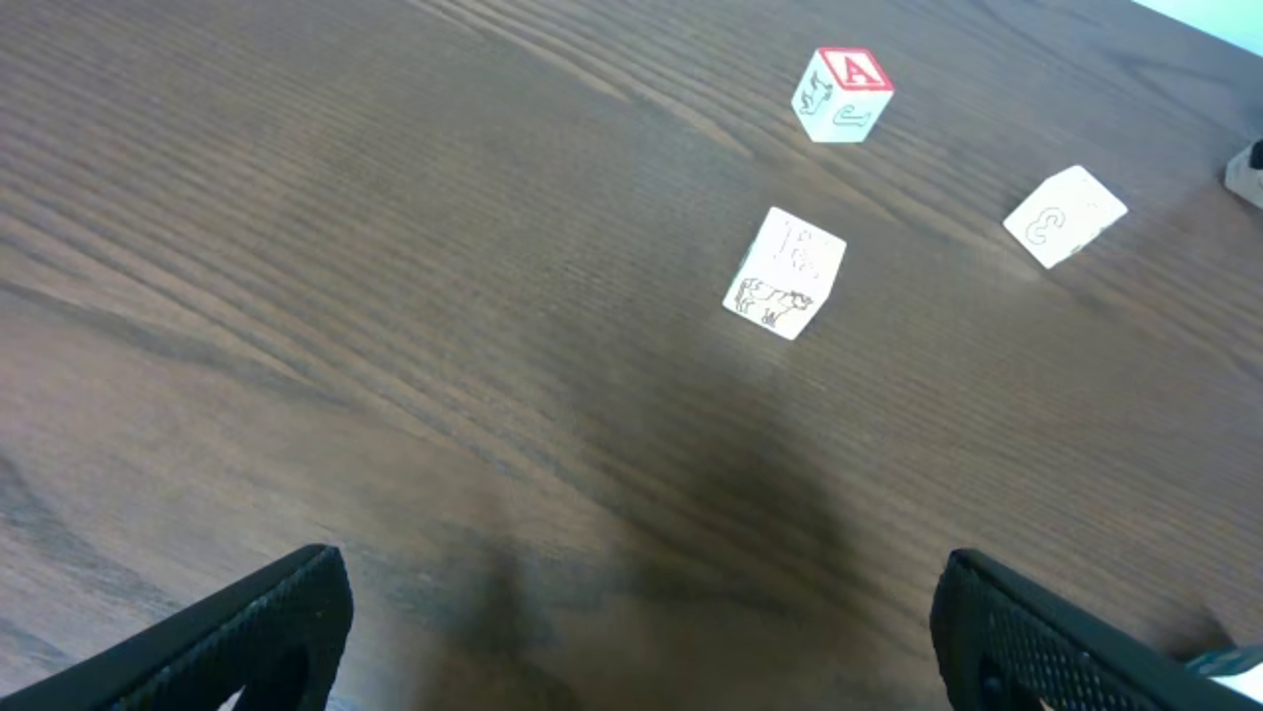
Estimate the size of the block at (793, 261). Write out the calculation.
Physical size ~ 4.0 cm
Edge pixels: (761, 326), (812, 225)
Size in the image = sqrt((812 - 761)**2 + (326 - 225)**2) = 113 px
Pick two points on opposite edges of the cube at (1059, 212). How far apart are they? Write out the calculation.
Physical size ~ 3.2 cm
Edge pixels: (1036, 189), (1088, 240)
Size in the image = sqrt((1088 - 1036)**2 + (240 - 189)**2) = 73 px
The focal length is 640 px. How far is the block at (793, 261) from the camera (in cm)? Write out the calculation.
Distance = focal length * physical size / size in the image = 640 * 4.0 / 113 = 22.7 cm
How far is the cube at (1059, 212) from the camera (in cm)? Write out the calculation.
Distance = focal length * physical size / size in the image = 640 * 3.2 / 73 = 28.1 cm
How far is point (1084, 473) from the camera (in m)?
0.241
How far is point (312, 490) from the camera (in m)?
0.178
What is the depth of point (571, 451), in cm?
20.0
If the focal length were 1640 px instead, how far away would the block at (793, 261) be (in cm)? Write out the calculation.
Distance = focal length * physical size / size in the image = 1640 * 4.0 / 113 = 58.1 cm
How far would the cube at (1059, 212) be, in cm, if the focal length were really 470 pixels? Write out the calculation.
Distance = focal length * physical size / size in the image = 470 * 3.2 / 73 = 20.6 cm
